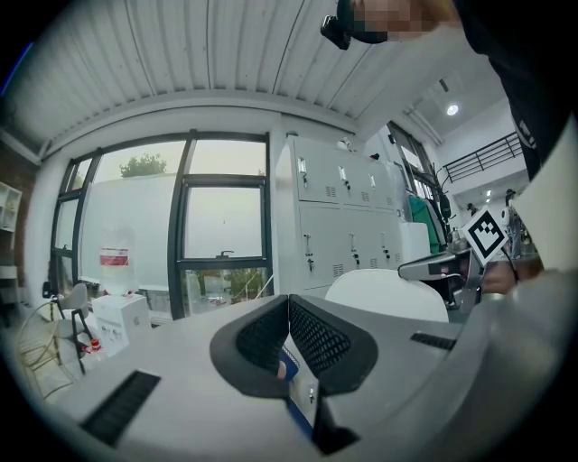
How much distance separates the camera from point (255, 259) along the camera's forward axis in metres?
1.302

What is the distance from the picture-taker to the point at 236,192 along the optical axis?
137.2cm

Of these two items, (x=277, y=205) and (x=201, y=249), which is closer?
(x=277, y=205)

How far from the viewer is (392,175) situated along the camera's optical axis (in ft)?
3.587

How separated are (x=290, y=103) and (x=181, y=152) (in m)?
1.440

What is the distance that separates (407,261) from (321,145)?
1119mm

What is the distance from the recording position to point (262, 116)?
4.316ft

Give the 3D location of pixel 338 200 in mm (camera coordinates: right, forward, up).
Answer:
(301, 791, 171)

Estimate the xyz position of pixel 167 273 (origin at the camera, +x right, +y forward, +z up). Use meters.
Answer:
(-1.200, 1.058, -0.447)

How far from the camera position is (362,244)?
79.5 cm

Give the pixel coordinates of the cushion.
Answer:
[386, 295]

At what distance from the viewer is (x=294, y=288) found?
68.1 cm

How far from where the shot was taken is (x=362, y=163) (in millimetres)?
936

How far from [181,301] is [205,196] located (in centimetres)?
111.4

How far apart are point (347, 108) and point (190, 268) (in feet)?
9.063

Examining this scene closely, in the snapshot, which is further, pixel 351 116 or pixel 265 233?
pixel 351 116

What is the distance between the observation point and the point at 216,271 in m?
1.243
